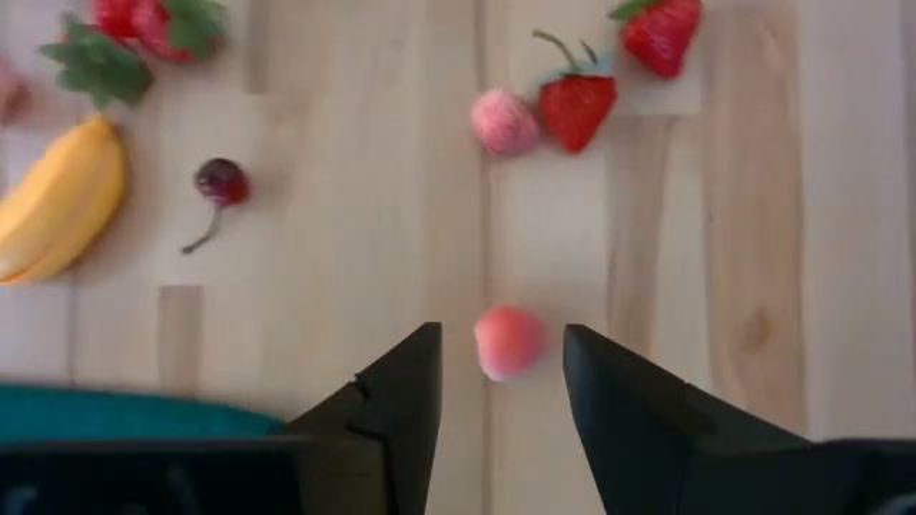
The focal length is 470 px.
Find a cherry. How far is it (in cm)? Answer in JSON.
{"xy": [221, 179], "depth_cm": 20.9}
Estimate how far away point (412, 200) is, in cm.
21.9
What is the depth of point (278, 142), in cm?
22.6
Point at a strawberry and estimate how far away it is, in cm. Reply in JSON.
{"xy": [577, 99], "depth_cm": 19.5}
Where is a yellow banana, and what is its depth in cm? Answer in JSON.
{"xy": [59, 208], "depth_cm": 20.3}
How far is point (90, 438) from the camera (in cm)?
21.5
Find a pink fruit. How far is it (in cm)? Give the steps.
Pixel: (510, 328)
Edges: (504, 307), (516, 376)
Span in pixels = √((516 - 504)² + (376 - 307)²) = 70 px
True span ≈ 2.9 cm
Depth = focal length × true span / span in pixels = 470 × 2.9 / 70 = 19.5 cm
